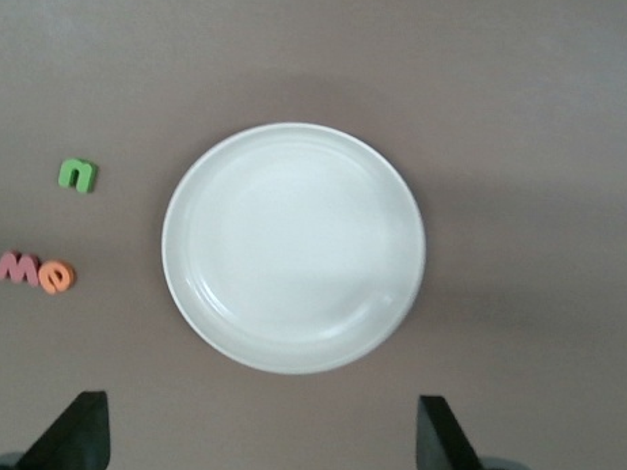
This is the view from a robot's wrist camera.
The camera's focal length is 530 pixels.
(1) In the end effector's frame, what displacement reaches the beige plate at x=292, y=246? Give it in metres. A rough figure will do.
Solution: Right 0.01 m, then up 0.01 m, then forward 0.26 m
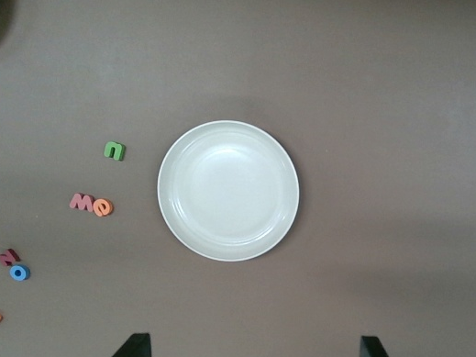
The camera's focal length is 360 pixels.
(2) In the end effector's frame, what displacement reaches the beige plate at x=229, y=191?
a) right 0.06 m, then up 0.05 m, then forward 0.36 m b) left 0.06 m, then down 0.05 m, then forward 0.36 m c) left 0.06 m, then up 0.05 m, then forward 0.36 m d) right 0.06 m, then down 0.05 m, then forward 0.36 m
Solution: c)
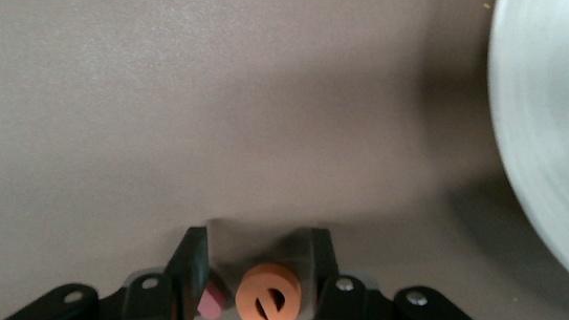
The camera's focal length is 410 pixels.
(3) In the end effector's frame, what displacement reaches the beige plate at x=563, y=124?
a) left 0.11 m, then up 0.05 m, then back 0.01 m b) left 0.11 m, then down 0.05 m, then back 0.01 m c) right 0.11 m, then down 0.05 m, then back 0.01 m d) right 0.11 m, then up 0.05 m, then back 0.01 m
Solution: d)
